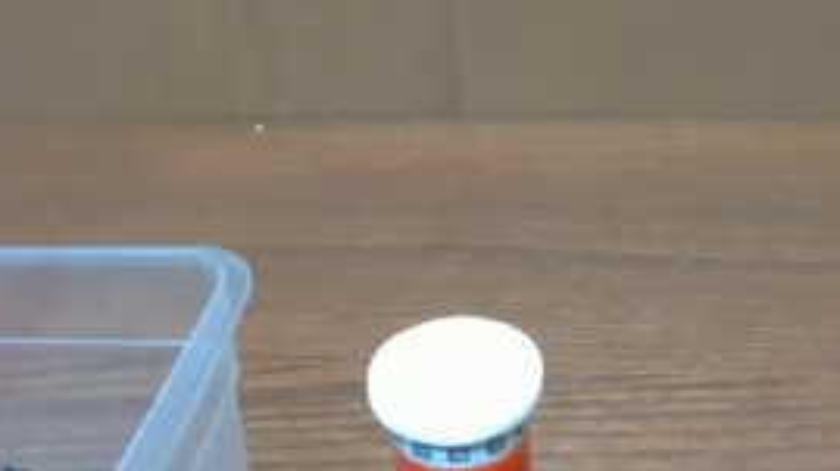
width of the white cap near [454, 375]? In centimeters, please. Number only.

3.3

